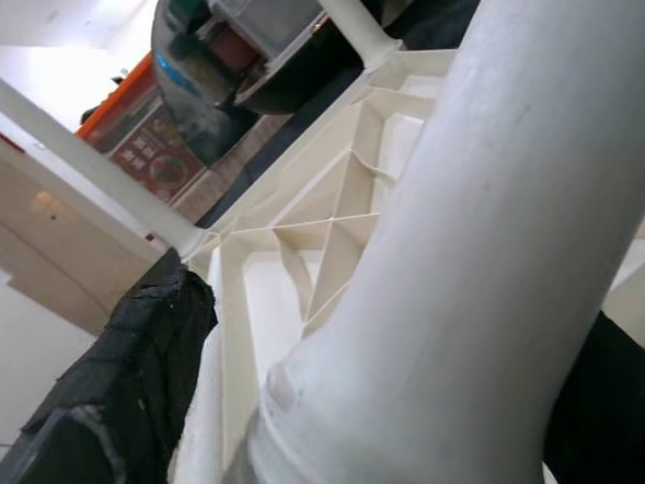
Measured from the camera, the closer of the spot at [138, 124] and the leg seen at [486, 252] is the leg seen at [486, 252].
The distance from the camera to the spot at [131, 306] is 7.6 cm.
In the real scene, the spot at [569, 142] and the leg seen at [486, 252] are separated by 1.8 cm, point to point.
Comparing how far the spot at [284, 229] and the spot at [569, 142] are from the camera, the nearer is the spot at [569, 142].
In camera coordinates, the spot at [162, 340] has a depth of 7.3 cm.
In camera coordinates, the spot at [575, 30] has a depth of 6.1 cm.
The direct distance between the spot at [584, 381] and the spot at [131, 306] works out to 7.2 cm.
